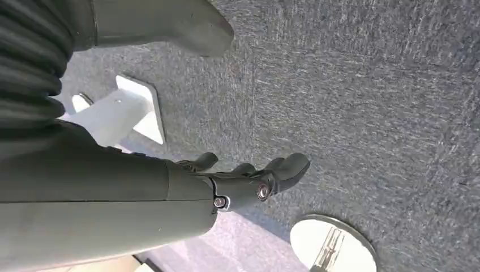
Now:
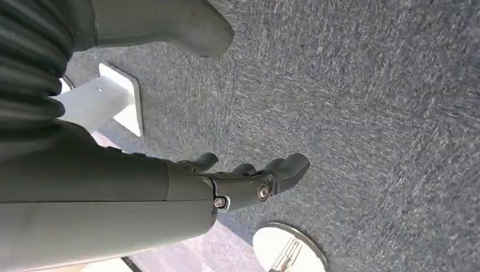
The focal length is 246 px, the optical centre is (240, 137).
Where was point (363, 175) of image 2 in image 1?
[407, 149]
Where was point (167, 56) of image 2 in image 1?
[181, 57]
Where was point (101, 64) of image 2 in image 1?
[117, 77]
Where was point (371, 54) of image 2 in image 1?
[403, 11]
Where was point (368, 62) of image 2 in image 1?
[401, 20]
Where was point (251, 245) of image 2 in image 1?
[288, 242]
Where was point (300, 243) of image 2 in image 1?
[342, 233]
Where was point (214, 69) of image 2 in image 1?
[231, 60]
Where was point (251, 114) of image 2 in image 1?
[275, 102]
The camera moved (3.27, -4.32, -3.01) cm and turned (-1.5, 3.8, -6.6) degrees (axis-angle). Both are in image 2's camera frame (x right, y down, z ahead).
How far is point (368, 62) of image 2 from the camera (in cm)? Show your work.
Same point in image 1: (401, 20)
Lens distortion: small
Without the rotation = (401, 20) rotated by (1.5, -3.8, 6.6) degrees = (392, 35)
Disparity in y = 35 − 62 = -27 px
Pixels from centre = 35 − 137 = -102 px
Depth = (focal length × move down − pixels from centre × move ahead) ÷ disparity = (246 × (-4.32) − (-102) × (-3.01)) ÷ (-27) = (-1062.72 − 307.02) ÷ (-27) = -1369.74 ÷ (-27) = 50.7 cm
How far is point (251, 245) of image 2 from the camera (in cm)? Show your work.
Same point in image 1: (288, 242)
Lens distortion: small
Without the rotation = (288, 242) rotated by (1.5, -3.8, 6.6) degrees = (259, 237)
Disparity in x = 259 − 251 = 8 px, too small to triangulate
Depth ≈ 101.1 cm
